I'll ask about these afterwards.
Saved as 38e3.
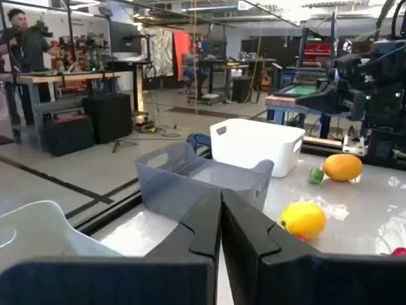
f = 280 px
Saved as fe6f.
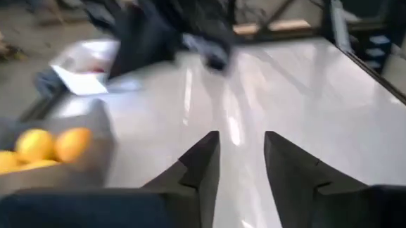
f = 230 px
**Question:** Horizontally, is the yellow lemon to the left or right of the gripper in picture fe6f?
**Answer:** left

